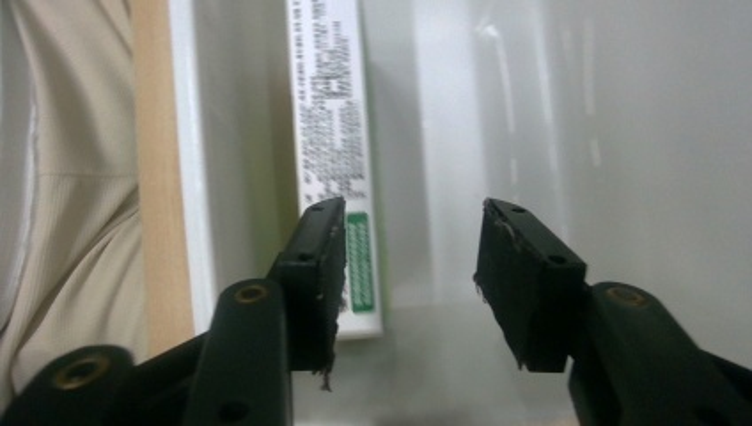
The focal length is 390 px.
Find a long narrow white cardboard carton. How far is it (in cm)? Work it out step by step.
Location: (332, 149)
Endpoints: (297, 171), (372, 166)
Span in the image = √((372 − 297)² + (171 − 166)²) = 75 px
Physical span ≈ 2.7 cm
Distance from the camera = focal length × physical span ÷ span in the image = 390 × 2.7 ÷ 75 = 14.0 cm
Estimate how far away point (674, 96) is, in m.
0.240
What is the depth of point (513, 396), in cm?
23.4
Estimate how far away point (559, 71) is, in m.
0.241
